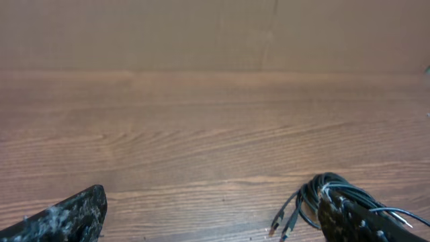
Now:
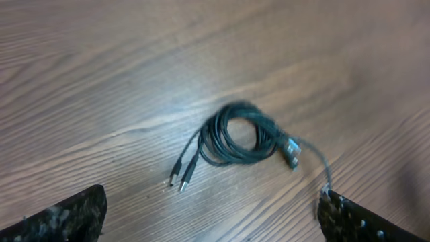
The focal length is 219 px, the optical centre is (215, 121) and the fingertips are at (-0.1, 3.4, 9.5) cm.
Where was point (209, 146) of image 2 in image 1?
[306, 208]
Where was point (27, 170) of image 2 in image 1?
[161, 190]
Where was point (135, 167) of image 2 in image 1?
[240, 210]
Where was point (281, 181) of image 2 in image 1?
out of view
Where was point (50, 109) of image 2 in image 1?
[186, 156]
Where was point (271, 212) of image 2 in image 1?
out of view
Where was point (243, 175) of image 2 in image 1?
out of view
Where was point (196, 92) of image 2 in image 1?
[291, 166]
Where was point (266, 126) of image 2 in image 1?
[356, 196]
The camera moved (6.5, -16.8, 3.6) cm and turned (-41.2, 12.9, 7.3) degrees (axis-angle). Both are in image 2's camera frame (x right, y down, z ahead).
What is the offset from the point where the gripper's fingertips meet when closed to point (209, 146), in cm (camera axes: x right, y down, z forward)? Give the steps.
Same point in image 1: (306, 208)
Lens distortion: small
With the camera's turn undone = (306, 208) rotated by (41.2, -12.9, -7.3) degrees = (250, 34)
Parallax in y = 34 - 146 = -112 px
Pixels from centre = 34 - 121 = -87 px
Depth = (focal length * move down - pixels from centre * move ahead) / parallax = (219 * (-16.8) - (-87) * 3.6) / (-112) = (-3679.2 - (-313.2)) / (-112) = -3366 / (-112) = 30.1 cm
Right of the camera = (x - centre x) * depth / focal length = (209 - 215) * 30.1 / 219 = -0.8 cm
Down from the camera = (y - centre y) * depth / focal length = (146 - 121) * 30.1 / 219 = 3.4 cm
Offset = (right, down, depth) - fingertips = (-0.8, 3.4, 30.1) - (-0.1, 3.4, 9.5) = (-0.7, 0.0, 20.6) cm
Between the fingers? no
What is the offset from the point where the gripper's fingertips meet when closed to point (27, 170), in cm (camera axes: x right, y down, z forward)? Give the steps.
Same point in image 1: (161, 190)
Lens distortion: small
With the camera's turn undone = (161, 190) rotated by (41.2, -12.9, -7.3) degrees = (100, 35)
Parallax in y = 35 - 170 = -135 px
Pixels from centre = 35 - 121 = -86 px
Depth = (focal length * move down - pixels from centre * move ahead) / parallax = (219 * (-16.8) - (-86) * 3.6) / (-135) = (-3679.2 - (-309.6)) / (-135) = -3369.6 / (-135) = 25.0 cm
Right of the camera ~ -21.7 cm
Down from the camera ~ 5.7 cm
Offset = (right, down, depth) - fingertips = (-21.7, 5.7, 25.0) - (-0.1, 3.4, 9.5) = (-21.6, 2.3, 15.5) cm
Between the fingers? no
